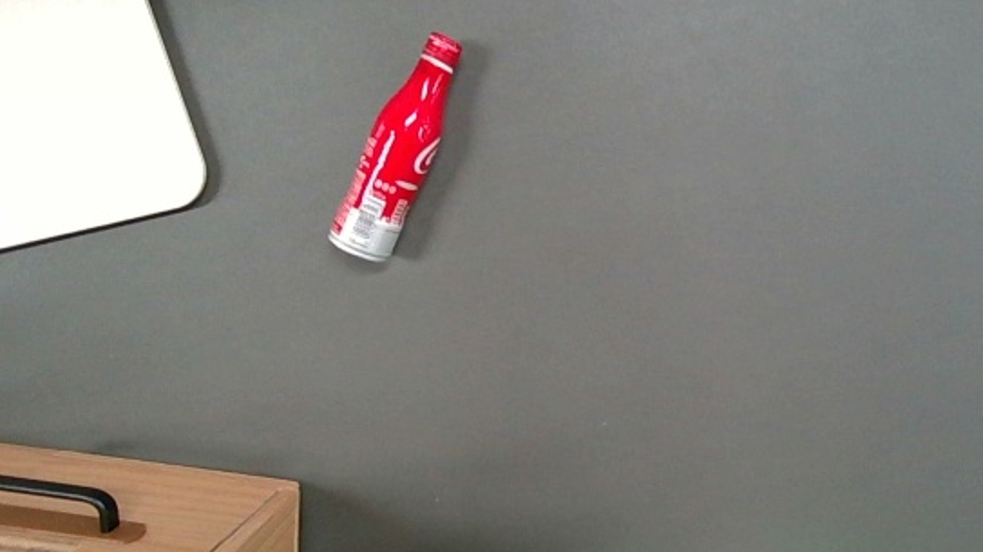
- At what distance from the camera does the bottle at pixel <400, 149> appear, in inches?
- ~22.0 in
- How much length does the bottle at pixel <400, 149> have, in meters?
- ~0.188 m
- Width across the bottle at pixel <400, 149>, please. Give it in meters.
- ~0.053 m
